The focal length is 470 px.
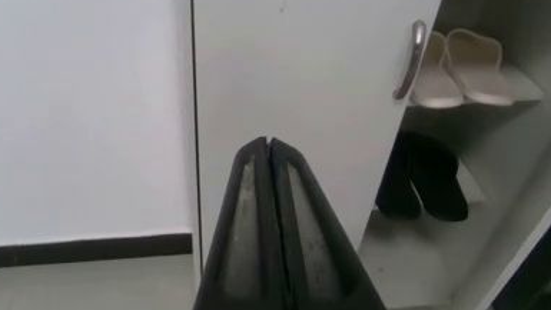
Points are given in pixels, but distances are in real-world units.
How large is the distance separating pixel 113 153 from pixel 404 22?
54.5 cm

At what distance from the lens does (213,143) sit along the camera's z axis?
48.0 centimetres

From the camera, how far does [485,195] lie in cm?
78.9

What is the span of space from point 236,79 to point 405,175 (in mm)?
444

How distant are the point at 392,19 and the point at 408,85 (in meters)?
0.074

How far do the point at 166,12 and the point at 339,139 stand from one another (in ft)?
1.030

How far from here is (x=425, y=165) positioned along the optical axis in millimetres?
806

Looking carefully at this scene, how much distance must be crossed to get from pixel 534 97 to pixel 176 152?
1.798 ft

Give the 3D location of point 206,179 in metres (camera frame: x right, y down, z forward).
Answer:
(-0.076, 0.027, 0.509)

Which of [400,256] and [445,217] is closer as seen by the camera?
[445,217]

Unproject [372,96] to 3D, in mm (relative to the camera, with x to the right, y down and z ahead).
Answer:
(99, -60, 500)

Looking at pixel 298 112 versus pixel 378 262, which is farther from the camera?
pixel 378 262

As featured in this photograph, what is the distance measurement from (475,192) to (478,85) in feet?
0.783

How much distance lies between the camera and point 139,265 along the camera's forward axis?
96.8cm

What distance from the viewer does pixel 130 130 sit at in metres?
0.775

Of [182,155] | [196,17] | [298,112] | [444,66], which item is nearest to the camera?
[196,17]

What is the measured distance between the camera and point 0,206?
82.4cm

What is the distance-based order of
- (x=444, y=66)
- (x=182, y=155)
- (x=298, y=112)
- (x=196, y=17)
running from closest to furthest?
(x=196, y=17), (x=298, y=112), (x=444, y=66), (x=182, y=155)

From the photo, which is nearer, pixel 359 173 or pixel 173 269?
pixel 359 173

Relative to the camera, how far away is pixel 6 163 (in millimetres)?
764

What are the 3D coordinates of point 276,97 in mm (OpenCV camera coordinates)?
(0, -55, 465)

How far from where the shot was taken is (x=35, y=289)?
89.8 centimetres

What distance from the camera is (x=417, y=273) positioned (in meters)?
0.907
